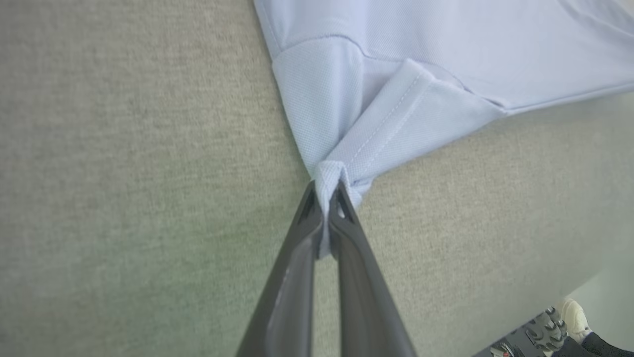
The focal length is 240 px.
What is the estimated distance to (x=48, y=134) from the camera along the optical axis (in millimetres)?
94

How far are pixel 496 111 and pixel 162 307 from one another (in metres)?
0.22

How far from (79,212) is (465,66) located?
0.764 feet

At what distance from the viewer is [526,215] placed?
0.18 m

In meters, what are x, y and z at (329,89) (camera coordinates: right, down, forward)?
(0.006, -0.041, 0.122)

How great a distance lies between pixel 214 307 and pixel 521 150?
228 mm

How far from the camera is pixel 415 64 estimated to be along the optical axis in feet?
0.44

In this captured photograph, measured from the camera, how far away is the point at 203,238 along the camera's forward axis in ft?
0.36

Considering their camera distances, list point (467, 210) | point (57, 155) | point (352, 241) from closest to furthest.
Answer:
point (352, 241)
point (57, 155)
point (467, 210)

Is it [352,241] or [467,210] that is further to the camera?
[467,210]

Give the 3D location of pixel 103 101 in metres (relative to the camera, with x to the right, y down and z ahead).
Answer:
(-0.093, -0.029, 0.101)

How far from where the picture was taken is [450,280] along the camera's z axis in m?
0.15

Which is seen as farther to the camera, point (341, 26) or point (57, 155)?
point (341, 26)

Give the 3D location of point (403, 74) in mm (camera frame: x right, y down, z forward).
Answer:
(48, -53, 132)

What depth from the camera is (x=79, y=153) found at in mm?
97

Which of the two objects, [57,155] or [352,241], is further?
[57,155]

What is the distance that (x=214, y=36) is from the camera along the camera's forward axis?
0.383 ft

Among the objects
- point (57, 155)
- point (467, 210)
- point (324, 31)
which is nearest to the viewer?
point (57, 155)

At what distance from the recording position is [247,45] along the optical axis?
0.398ft

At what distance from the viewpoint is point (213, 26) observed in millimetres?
117

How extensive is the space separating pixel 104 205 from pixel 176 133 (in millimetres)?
42

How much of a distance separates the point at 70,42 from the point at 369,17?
15.0 cm

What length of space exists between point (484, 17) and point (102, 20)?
0.24 meters
